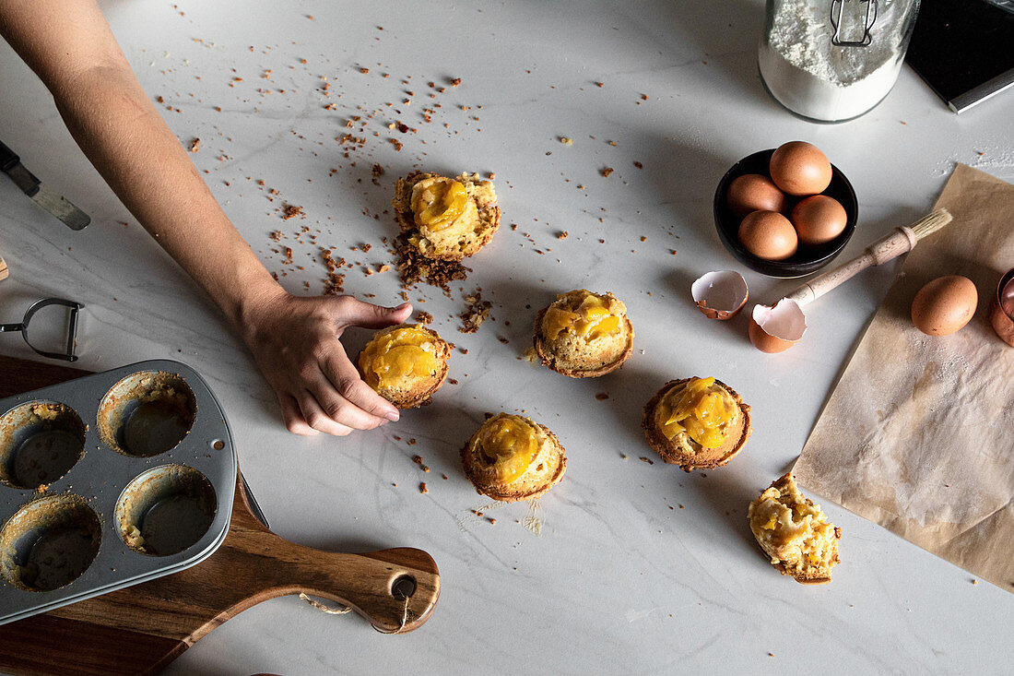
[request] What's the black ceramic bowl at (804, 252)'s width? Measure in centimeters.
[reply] Roughly 11.5 cm.
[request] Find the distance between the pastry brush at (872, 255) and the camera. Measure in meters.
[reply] Roughly 0.774 m.
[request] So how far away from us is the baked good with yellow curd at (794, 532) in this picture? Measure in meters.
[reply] Roughly 0.710 m.
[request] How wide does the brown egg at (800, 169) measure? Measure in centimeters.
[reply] Roughly 4.5 cm.
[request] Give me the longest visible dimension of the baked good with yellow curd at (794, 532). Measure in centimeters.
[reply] Roughly 8.5 cm.
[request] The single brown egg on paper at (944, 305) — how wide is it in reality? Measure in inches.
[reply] Roughly 1.8 in.
